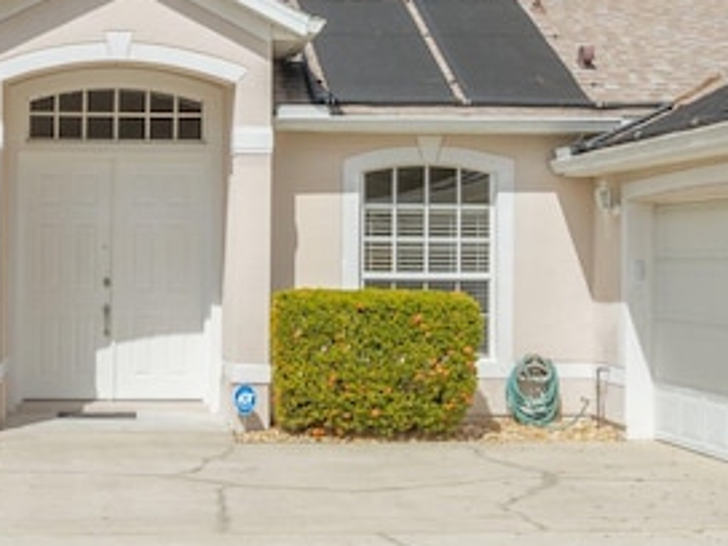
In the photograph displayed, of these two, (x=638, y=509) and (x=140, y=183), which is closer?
(x=638, y=509)

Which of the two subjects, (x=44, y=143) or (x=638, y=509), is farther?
(x=44, y=143)

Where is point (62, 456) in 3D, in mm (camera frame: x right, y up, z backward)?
(-2538, -1548, -11683)

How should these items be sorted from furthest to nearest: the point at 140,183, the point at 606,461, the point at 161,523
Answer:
the point at 140,183 > the point at 606,461 > the point at 161,523

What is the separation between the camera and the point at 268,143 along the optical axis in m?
13.4

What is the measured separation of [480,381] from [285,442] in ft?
8.40

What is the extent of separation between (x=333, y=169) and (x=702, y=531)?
20.6ft

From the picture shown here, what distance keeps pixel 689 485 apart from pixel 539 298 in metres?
4.00

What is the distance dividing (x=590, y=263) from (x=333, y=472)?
15.3 feet

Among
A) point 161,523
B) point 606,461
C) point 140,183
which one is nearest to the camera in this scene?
point 161,523

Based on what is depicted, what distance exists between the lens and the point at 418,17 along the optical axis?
16290mm

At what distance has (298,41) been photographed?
1375 cm

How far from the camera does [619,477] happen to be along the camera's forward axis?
1128 centimetres

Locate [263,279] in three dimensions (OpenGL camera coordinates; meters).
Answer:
(-0.96, -0.06, -13.40)

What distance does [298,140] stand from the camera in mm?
14147

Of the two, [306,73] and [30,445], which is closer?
[30,445]

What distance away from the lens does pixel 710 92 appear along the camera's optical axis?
1370cm

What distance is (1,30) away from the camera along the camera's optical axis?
13044 mm

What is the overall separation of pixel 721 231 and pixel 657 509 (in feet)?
10.9

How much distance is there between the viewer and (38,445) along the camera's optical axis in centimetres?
1225

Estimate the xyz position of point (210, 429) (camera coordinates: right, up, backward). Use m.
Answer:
(-1.48, -1.51, -13.45)

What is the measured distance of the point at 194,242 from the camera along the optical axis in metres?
14.5

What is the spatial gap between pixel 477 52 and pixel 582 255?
8.28 ft
